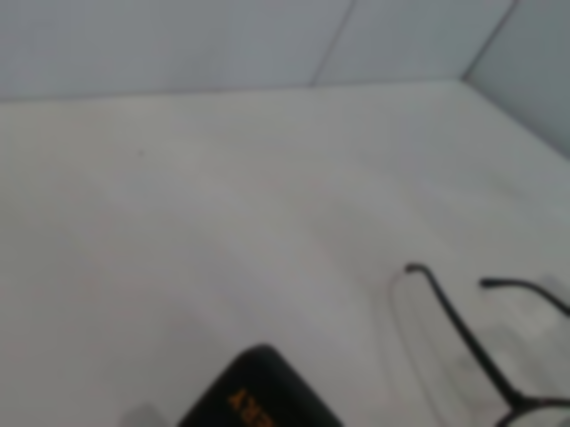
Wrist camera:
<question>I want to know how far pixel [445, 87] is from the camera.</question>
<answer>82 centimeters</answer>
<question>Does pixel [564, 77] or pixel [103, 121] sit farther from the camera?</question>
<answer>pixel [564, 77]</answer>
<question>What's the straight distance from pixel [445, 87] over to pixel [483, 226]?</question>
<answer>35 centimeters</answer>
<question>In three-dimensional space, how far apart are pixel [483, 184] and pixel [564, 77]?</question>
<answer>29 centimeters</answer>
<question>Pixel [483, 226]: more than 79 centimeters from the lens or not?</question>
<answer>no</answer>
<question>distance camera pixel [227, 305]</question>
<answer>33 centimeters</answer>
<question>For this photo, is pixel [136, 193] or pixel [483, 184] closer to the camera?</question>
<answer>pixel [136, 193]</answer>
